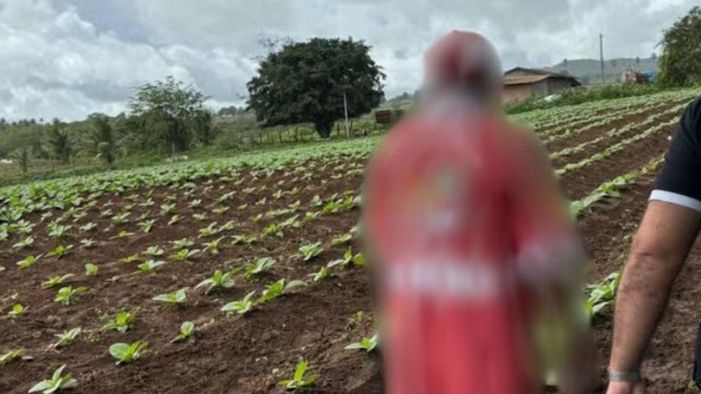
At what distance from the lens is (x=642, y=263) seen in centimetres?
181

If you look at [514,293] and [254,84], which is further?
[254,84]

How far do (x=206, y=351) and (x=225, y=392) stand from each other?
70 cm

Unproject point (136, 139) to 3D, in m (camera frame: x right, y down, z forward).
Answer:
(-14.06, -3.76, 48.76)

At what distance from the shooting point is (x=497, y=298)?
4.76 feet

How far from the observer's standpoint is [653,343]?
4357 mm

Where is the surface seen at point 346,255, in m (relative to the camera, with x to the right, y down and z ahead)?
(-0.03, 0.56, 6.94)

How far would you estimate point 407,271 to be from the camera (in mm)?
1552

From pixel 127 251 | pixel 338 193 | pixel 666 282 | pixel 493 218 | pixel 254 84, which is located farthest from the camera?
pixel 254 84

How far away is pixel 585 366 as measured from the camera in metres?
1.64

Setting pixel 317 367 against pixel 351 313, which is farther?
pixel 351 313

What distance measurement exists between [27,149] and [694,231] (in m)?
48.1

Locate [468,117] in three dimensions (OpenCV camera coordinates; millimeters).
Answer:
(242, -161, 1484)

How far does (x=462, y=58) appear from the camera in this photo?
1490mm

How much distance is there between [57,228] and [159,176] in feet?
21.6

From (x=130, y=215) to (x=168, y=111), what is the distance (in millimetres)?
40392

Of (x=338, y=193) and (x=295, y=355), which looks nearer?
(x=295, y=355)

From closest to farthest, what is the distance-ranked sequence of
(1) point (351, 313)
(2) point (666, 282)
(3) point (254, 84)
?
(2) point (666, 282), (1) point (351, 313), (3) point (254, 84)

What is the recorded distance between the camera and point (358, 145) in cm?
2573

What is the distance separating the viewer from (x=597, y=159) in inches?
500

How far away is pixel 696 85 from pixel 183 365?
4888 centimetres

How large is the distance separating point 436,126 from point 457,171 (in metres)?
0.11

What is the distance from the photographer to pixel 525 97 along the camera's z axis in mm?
59473
